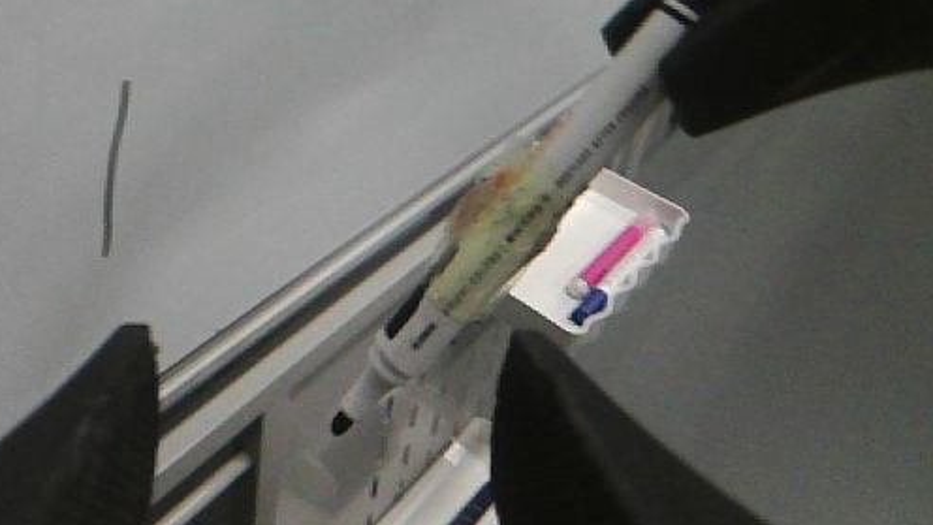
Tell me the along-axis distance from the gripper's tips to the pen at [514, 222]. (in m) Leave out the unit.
0.093
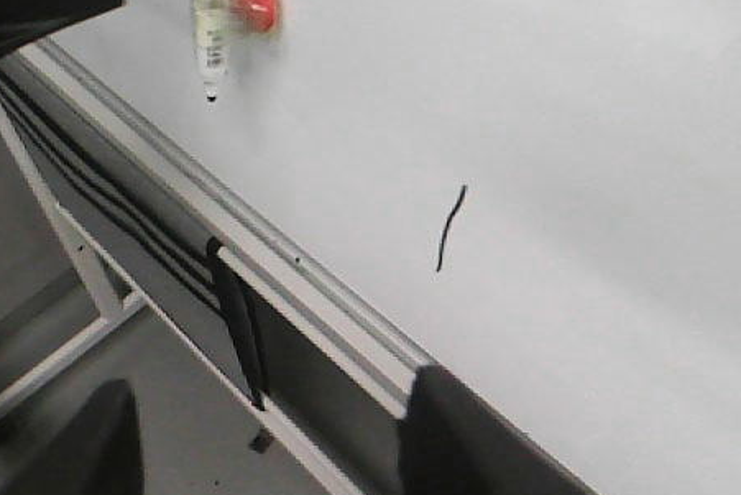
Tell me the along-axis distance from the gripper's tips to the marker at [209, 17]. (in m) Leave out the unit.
0.224
